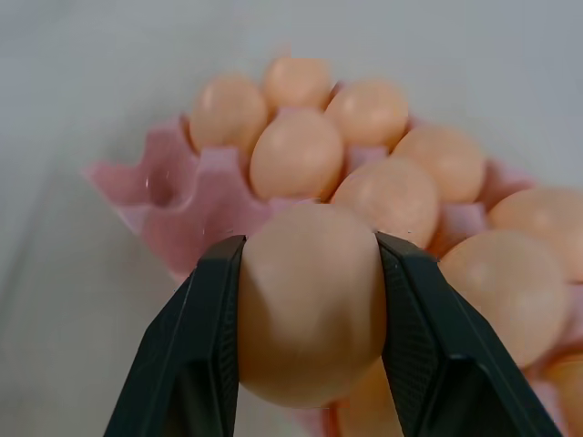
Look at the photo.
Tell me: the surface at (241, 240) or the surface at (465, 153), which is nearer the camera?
The surface at (241, 240).
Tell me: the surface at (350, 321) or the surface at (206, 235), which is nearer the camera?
The surface at (350, 321).
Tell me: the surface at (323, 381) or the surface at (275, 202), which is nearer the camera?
The surface at (323, 381).
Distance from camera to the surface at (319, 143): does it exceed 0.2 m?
No.
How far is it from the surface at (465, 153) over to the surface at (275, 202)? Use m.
Approximately 0.089 m.
